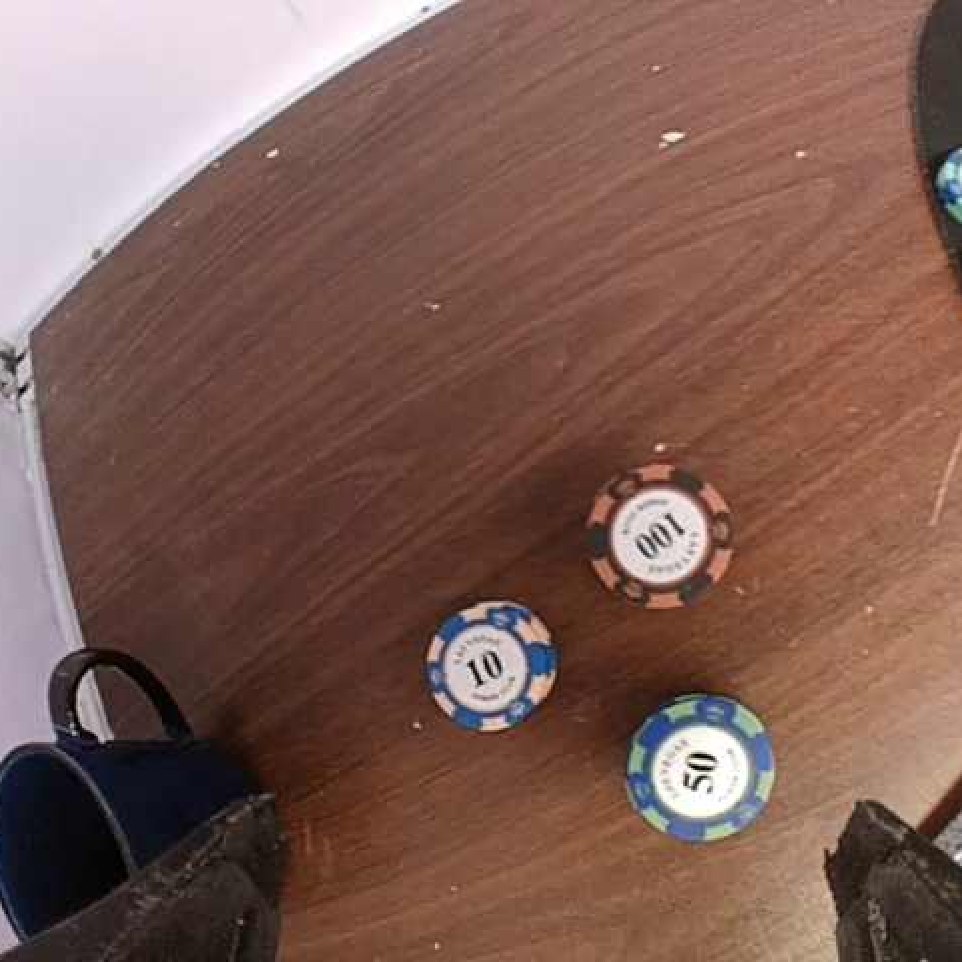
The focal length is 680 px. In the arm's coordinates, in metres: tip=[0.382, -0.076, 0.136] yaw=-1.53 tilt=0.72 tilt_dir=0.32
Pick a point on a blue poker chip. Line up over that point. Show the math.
Blue poker chip: pixel (702, 760)
Going straight down, the gripper lands at: (631, 773)
Offset right in the image ≈ 0.019 m
Offset up in the image ≈ 0.003 m
Image right, in the arm's axes = (cos(yaw), sin(yaw)) = (cos(-1.53), sin(-1.53)) = (0.041, -0.999)
Image up, in the arm's axes = (-sin(yaw), cos(yaw)) = (0.999, 0.041)
Move = offset right × image right + offset up × image up = 0.019 × (0.041, -0.999) + 0.003 × (0.999, 0.041) = (0.004, -0.019) m
Target = tip + move = (0.382, -0.076) + (0.004, -0.019) = (0.386, -0.095) m
Distance to move = √(0.004² + (-0.019)²) = 0.019 m
Lined up before the move (within 0.02 m)? 0.019 < 0.02, so yes
